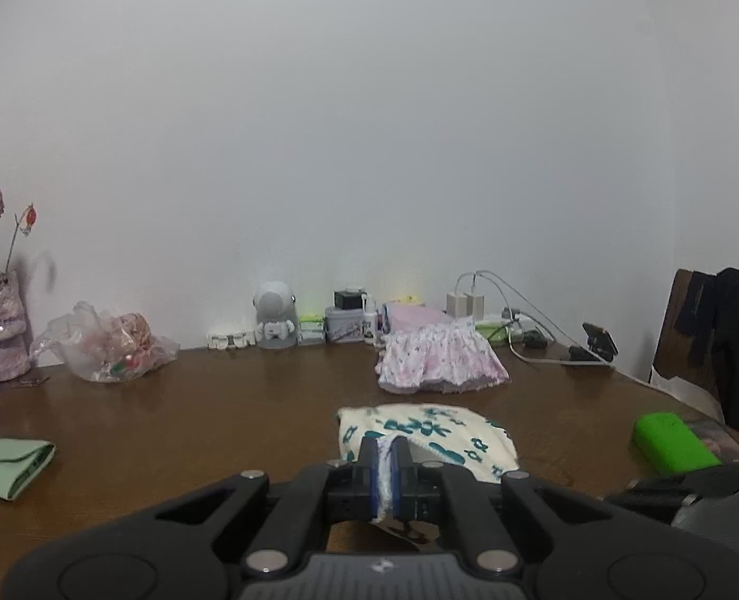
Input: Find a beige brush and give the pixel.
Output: This photo doesn't show any beige brush.
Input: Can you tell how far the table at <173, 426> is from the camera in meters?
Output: 0.421 metres
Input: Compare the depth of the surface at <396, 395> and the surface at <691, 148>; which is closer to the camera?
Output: The surface at <396, 395>
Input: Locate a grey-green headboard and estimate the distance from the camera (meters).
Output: The camera can't see the grey-green headboard from here.
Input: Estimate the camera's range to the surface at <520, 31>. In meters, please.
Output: 0.814 metres
